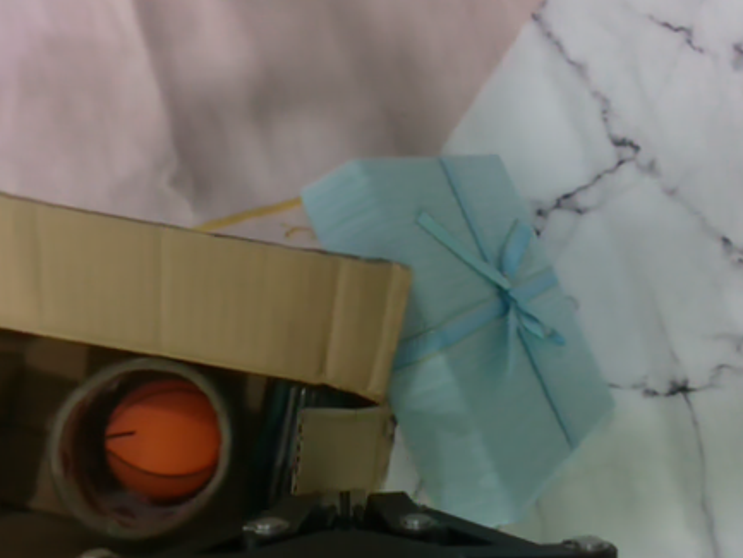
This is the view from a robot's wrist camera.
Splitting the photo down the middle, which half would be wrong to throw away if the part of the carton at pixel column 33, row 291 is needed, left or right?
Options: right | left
left
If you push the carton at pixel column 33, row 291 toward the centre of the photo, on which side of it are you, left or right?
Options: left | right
left
